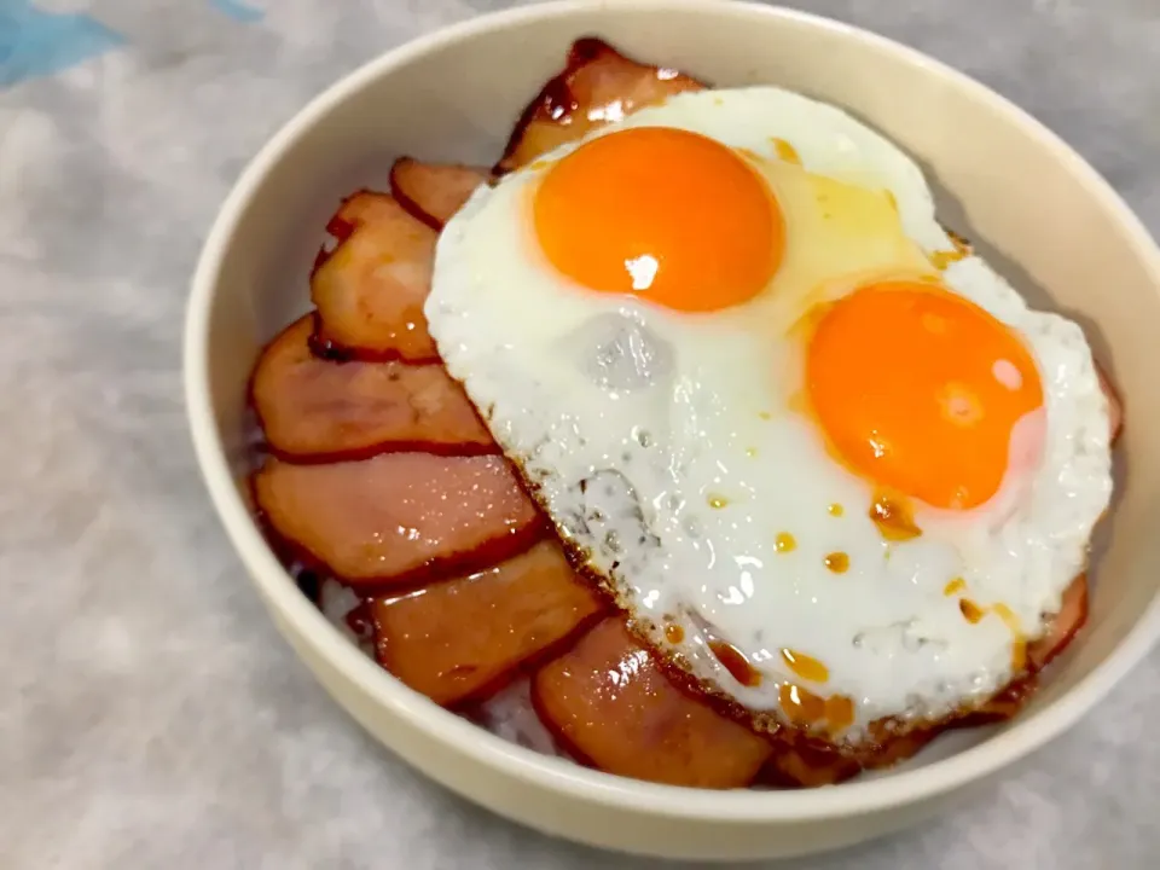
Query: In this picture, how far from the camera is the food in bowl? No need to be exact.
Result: Approx. 27 cm
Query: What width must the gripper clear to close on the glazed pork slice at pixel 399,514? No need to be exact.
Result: Approx. 2 cm
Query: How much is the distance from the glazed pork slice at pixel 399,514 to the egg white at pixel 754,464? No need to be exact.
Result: Approx. 6 cm
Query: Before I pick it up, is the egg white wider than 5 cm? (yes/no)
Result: Yes
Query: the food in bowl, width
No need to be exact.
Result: Approx. 14 cm
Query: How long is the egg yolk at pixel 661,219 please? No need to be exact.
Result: Approx. 4 cm
